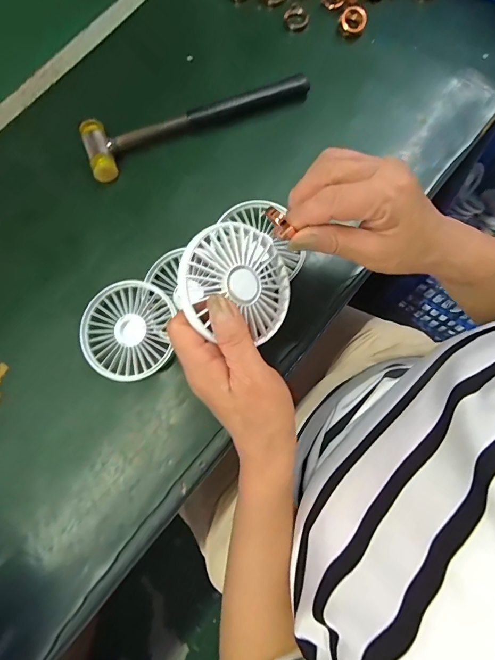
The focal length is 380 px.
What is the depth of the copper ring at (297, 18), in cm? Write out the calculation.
Edges: (296, 4), (296, 32)
Physical size: about 3.1 cm
Apparent size = 32 - 4 = 28 px
Depth = focal length * physical size / apparent size = 380 * 3.1 / 28 = 42.1 cm
